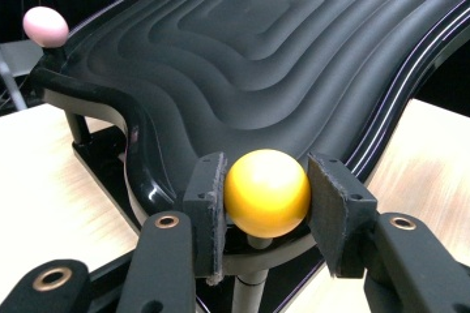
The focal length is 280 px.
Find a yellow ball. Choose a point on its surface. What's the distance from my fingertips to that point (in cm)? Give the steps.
Where the fingertips would meet: pixel (265, 175), depth ≈ 11.4 cm
Yellow ball: pixel (266, 192), depth ≈ 8.8 cm
Ahead = object depth - fingertip depth = 8.8 - 11.4 = -2.6 cm
Right of the fingertips ≈ -0.2 cm
Down from the fingertips ≈ 0.4 cm
Distance = √(ahead² + right² + down²) = √((-2.6)² + (-0.2)² + 0.4²) = 2.6 cm
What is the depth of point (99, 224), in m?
0.241
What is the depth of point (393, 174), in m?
0.320
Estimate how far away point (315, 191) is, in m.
0.092
